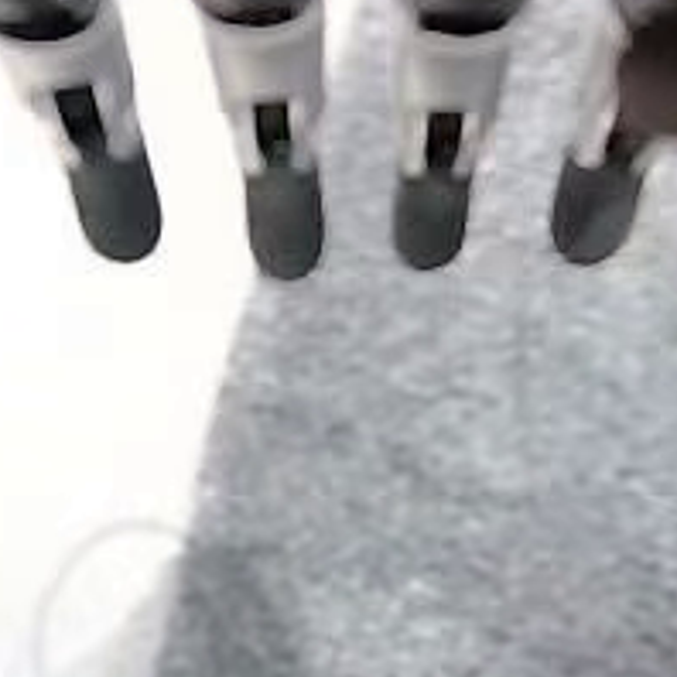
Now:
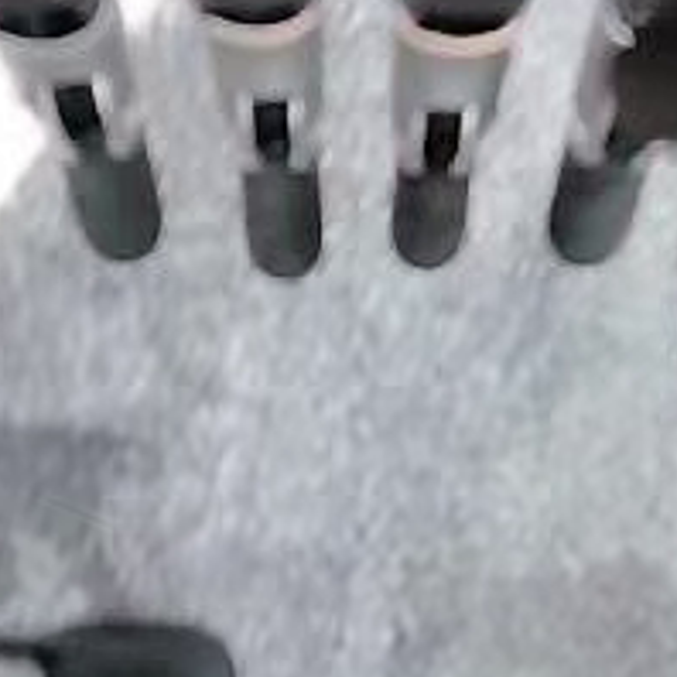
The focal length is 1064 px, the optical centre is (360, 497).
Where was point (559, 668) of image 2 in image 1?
out of view
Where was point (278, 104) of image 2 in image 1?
on the gripper
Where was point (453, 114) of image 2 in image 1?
on the gripper
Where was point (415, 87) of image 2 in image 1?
on the gripper
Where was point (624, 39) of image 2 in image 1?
on the gripper
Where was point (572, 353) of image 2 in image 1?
out of view
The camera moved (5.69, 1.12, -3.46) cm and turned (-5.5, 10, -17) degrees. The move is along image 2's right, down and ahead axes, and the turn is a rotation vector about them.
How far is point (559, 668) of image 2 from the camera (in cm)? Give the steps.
Match in image 1: out of view, so can't triangulate
Estimated depth ≈ 69.2 cm
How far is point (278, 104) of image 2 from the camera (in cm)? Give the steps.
Match in image 1: it moves with the camera, so can't triangulate
Estimated depth ≈ 13.7 cm
